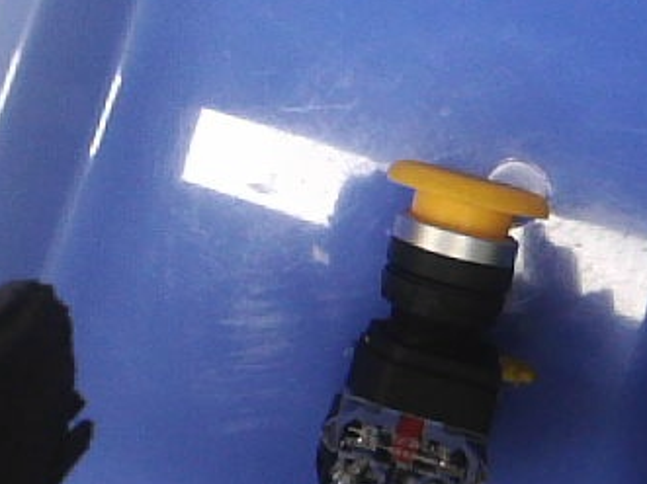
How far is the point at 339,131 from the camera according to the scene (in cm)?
24.9

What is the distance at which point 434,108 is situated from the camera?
24.6cm

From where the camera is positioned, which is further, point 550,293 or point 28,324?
point 550,293

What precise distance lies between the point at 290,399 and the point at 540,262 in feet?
0.237

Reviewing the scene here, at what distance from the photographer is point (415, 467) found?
21.7 centimetres

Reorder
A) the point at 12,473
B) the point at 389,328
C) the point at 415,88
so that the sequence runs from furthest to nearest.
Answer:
the point at 415,88 → the point at 389,328 → the point at 12,473

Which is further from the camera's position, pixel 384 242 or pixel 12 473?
pixel 384 242

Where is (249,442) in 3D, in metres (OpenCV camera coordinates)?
(-0.018, 0.050, 0.253)

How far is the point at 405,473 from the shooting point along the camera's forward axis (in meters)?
0.217

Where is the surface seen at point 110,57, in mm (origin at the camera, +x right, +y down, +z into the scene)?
(-55, -48, 249)

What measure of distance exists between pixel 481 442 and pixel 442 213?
0.165ft

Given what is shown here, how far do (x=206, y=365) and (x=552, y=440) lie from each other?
0.089 m

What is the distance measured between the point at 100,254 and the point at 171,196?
0.076 ft

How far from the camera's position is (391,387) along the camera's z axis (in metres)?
0.217

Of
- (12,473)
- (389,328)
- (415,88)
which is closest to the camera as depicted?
(12,473)

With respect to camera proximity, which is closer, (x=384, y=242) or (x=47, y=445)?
(x=47, y=445)

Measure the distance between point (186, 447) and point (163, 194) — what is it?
6.4 cm

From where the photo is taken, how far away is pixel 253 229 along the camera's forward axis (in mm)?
252

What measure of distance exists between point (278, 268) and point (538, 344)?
6.9 cm

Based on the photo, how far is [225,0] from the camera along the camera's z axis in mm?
252

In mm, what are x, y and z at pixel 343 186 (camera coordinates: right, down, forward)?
(5, -14, 250)

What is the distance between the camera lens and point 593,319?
0.242 meters

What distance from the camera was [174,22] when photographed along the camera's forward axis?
254 mm
